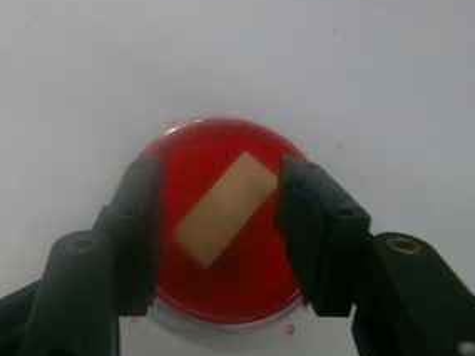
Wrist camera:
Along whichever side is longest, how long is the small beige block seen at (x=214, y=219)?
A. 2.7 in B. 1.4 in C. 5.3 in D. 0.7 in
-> B. 1.4 in
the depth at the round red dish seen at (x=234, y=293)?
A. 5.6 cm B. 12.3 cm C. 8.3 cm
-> B. 12.3 cm
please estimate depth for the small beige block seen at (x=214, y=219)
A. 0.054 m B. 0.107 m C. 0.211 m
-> B. 0.107 m
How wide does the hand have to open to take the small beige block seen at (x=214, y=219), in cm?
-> 1.4 cm.
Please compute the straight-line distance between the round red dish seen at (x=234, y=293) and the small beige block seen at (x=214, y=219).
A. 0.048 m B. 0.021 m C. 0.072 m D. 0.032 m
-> D. 0.032 m
